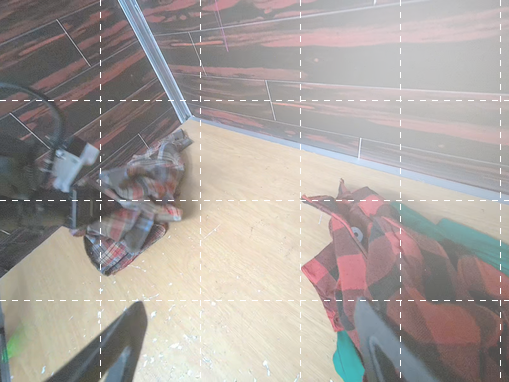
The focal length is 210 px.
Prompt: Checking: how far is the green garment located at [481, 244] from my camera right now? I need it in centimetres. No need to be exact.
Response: 30 centimeters

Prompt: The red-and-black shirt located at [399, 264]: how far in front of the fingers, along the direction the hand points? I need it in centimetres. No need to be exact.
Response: 8 centimeters

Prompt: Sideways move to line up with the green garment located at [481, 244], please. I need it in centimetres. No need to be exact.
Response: Right: 34 centimeters

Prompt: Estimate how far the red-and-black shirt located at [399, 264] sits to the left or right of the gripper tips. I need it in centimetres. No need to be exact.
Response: Right: 15 centimeters

